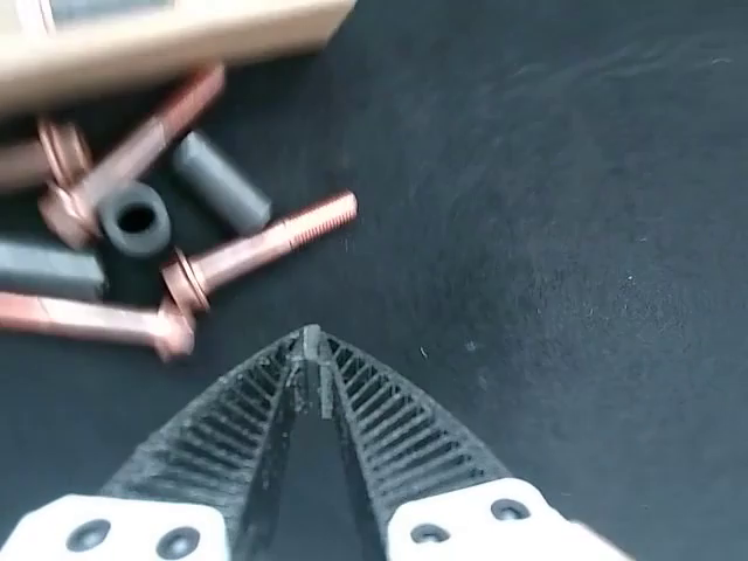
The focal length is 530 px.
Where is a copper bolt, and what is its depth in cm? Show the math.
Pixel: (193, 277)
Edge pixels: (169, 289), (334, 228)
Size in the image = sqrt((334 - 169)**2 + (289 - 228)**2) = 176 px
Actual size ~ 6.7 cm
Distance = focal length * actual size / size in the image = 530 * 6.7 / 176 = 20.2 cm
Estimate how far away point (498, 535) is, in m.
0.073
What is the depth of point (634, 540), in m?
0.241
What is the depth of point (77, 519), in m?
0.072
